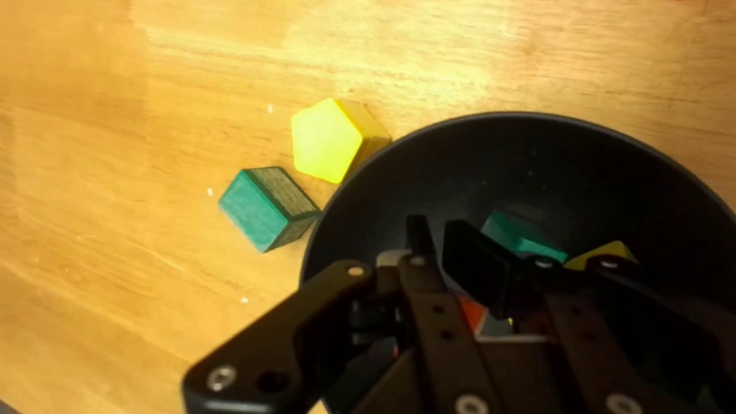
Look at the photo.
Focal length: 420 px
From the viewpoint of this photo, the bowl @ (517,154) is 174 mm away.
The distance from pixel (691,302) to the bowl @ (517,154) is 84 mm.
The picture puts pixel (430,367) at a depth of 76 mm.
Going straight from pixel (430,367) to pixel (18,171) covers 428 mm.
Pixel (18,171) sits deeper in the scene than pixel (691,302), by 255 mm.
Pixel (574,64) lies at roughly 191 mm from the camera.
